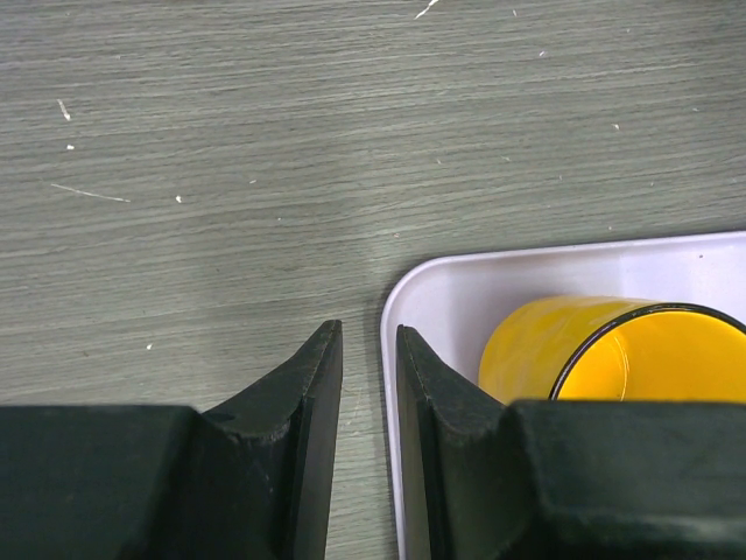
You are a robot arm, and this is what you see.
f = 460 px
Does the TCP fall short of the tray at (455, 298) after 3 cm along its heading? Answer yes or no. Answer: yes
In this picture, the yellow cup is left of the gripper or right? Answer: right
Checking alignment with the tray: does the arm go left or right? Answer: right
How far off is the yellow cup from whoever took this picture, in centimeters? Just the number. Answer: 15.1
